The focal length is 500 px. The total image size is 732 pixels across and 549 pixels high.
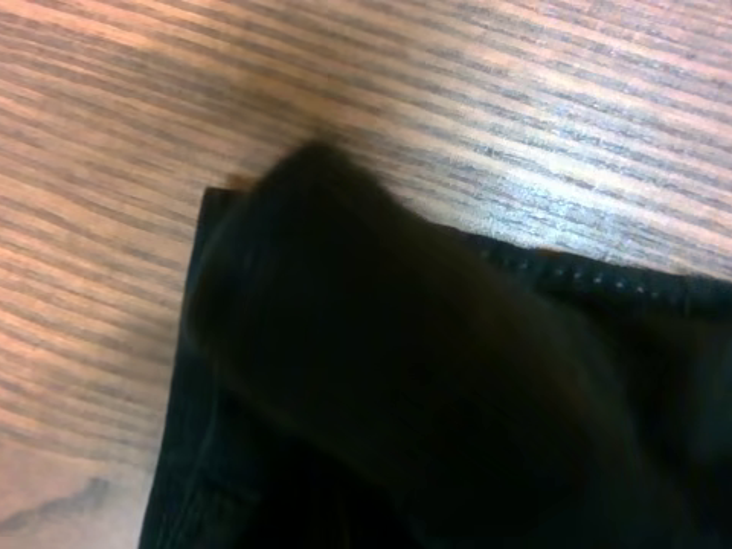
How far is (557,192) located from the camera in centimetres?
9.8

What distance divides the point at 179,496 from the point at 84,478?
0.02m

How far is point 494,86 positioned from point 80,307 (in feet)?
0.32

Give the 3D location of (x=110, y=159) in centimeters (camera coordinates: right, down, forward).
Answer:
(-5.3, -2.4, 9.9)

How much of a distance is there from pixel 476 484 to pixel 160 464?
68mm

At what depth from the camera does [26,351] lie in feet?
0.34

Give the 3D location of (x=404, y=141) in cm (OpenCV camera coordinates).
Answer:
(0.7, -2.6, 9.7)

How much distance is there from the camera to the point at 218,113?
9.7 centimetres

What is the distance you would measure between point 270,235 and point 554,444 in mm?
71

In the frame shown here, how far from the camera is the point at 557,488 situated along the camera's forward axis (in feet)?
0.34

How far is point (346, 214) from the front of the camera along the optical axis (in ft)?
0.33

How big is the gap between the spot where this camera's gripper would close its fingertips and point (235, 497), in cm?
2.6

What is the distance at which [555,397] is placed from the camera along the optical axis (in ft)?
0.33

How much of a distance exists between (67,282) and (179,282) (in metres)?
0.03

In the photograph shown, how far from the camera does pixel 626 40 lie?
94mm

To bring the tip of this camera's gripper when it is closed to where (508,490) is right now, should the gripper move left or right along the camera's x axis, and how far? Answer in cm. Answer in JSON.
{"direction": "right", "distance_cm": 3.7}

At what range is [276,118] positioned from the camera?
0.10 metres

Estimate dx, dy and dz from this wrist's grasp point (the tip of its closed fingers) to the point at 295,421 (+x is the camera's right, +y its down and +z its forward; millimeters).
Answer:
(-7, -3, 7)

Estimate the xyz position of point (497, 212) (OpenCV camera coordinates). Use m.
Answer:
(0.026, -0.012, 0.099)

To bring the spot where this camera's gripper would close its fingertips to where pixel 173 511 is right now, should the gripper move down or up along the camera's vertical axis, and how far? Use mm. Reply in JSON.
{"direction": "down", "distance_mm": 19}

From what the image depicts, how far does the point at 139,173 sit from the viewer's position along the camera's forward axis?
99 mm

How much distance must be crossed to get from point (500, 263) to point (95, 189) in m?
0.09
